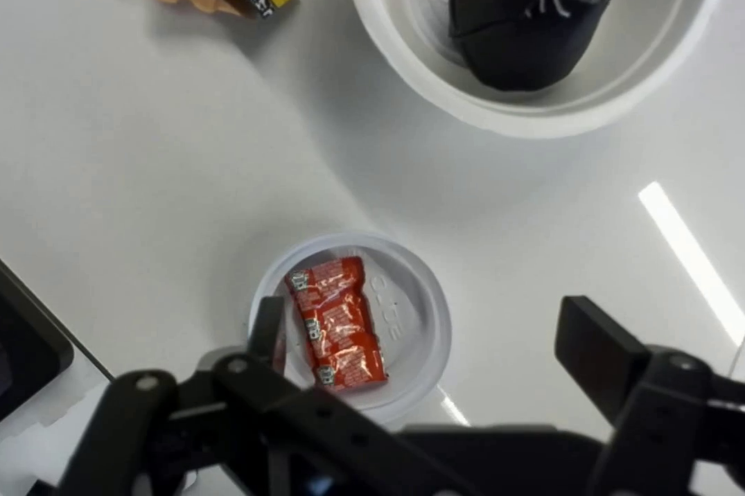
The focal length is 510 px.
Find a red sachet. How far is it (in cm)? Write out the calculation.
Pixel: (339, 330)
Edges: (322, 263), (354, 388)
Size in the image = √((354 − 322)² + (388 − 263)²) = 129 px
Real size ≈ 6.0 cm
Distance from the camera = focal length × real size / size in the image = 510 × 6.0 / 129 = 23.7 cm
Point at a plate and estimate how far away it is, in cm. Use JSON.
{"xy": [418, 344], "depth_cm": 24.0}
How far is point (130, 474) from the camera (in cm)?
8.3
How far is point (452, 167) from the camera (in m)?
0.24
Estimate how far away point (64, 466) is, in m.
0.24
